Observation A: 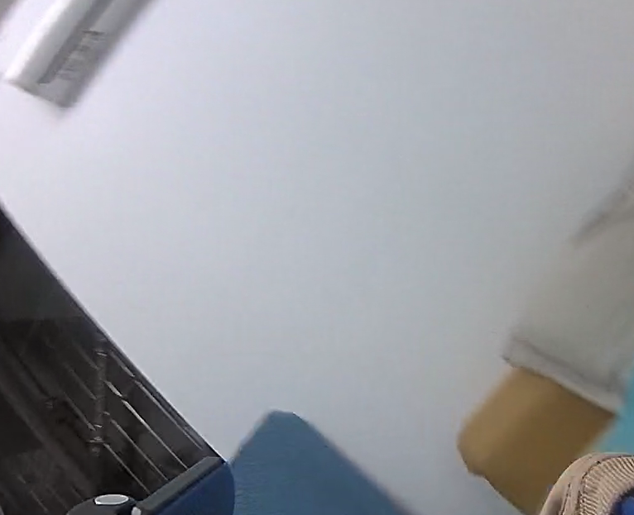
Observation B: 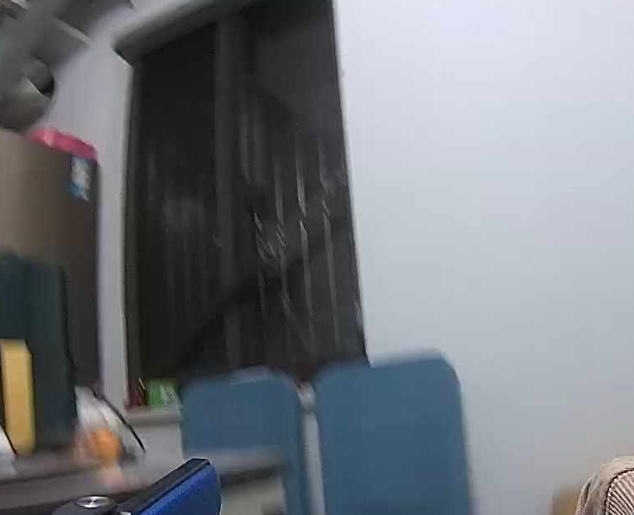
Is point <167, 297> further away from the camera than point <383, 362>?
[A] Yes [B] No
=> A
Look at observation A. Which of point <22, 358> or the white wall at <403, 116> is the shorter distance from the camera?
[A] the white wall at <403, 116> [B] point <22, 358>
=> A
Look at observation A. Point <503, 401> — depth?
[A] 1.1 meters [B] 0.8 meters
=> A
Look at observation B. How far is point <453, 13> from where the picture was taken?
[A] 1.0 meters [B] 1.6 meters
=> B
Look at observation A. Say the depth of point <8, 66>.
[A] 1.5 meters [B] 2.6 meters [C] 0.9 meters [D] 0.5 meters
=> A
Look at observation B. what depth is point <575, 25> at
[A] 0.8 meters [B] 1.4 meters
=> B
